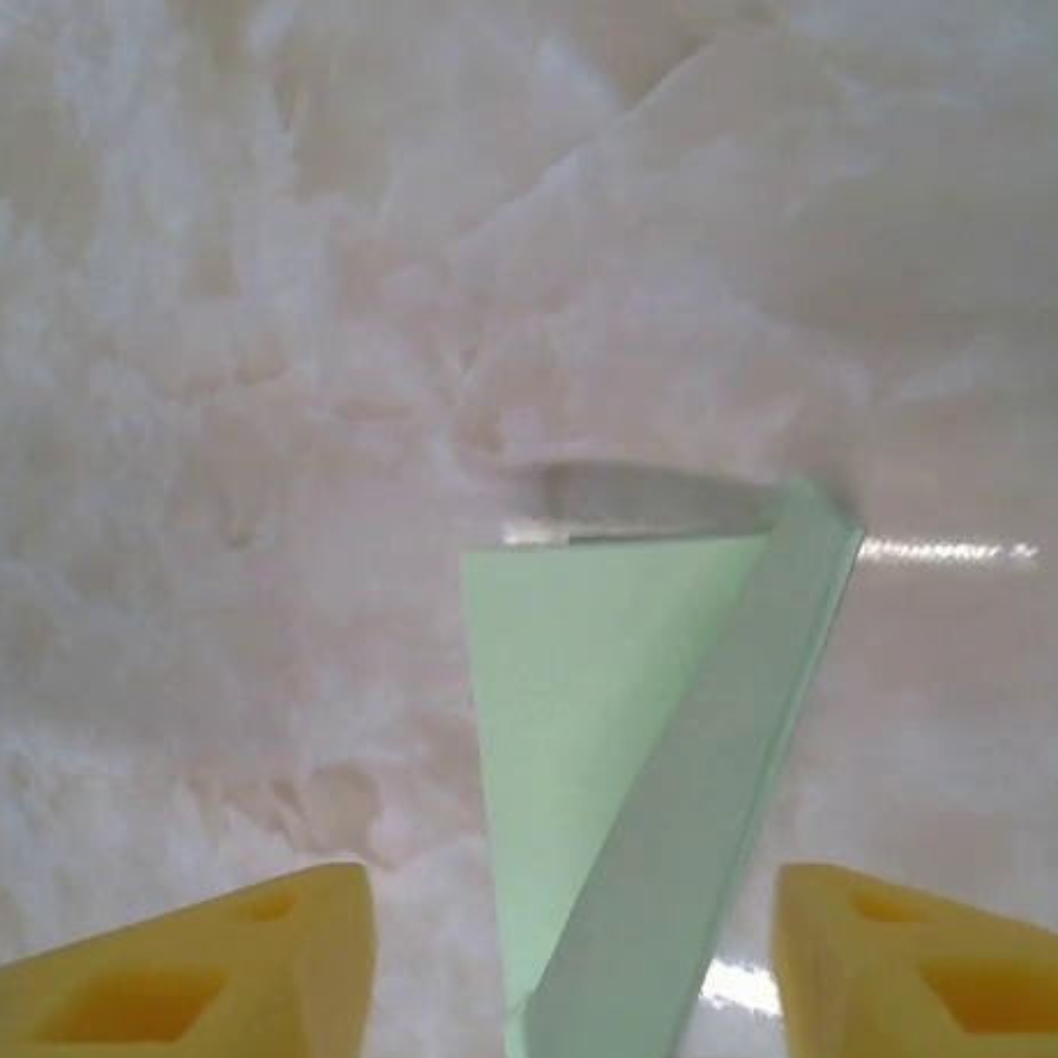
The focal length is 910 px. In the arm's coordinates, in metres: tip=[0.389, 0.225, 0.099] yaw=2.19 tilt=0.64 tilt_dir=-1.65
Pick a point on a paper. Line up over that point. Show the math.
Paper: at (639, 667)
Going straight down, the gripper lands at: (812, 723)
Gap right in the image ≈ -0.035 m
Gap up in the image ≈ 0.009 m
Image right, in the arm's axes = (cos(yaw), sin(yaw)) = (cos(2.19), sin(2.19)) = (-0.580, 0.814)
Image up, in the arm's axes = (-sin(yaw), cos(yaw)) = (-0.814, -0.580)
Move = gap right × image right + gap up × image up = -0.035 × (-0.580, 0.814) + 0.009 × (-0.814, -0.580) = (0.013, -0.034) m
Target = tip + move = (0.389, 0.225) + (0.013, -0.034) = (0.402, 0.191) m
Length of the move = √(0.013² + (-0.034)²) = 0.036 m
Lined up before the move (within 0.02 m)? 0.036 ≥ 0.02, so no
